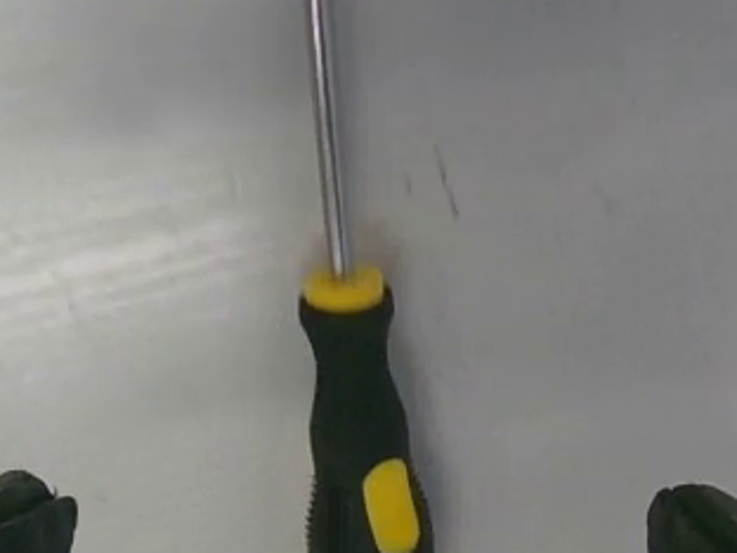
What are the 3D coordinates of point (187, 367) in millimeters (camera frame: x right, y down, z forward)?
(-42, 22, 239)

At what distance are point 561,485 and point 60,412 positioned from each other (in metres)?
0.13

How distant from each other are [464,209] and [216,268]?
0.187 feet

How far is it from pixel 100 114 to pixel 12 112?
0.02 m

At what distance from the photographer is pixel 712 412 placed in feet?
0.85

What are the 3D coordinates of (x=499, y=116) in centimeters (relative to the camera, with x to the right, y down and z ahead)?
(2.8, -3.4, 22.3)

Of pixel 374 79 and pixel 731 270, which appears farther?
pixel 731 270

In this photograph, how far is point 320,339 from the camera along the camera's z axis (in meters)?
0.23

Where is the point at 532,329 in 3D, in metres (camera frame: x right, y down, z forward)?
(0.039, 0.013, 0.245)

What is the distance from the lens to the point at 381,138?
0.727ft

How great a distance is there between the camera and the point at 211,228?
226 millimetres

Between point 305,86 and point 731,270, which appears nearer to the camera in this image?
point 305,86

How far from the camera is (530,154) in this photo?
0.23 m

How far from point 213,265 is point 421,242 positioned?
0.154 feet

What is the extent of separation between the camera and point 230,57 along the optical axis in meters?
0.21

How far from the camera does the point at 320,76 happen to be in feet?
0.70

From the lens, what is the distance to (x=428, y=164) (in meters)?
0.23

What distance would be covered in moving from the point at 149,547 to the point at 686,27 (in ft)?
0.58

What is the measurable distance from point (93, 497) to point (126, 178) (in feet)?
0.28

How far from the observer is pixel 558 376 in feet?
0.82
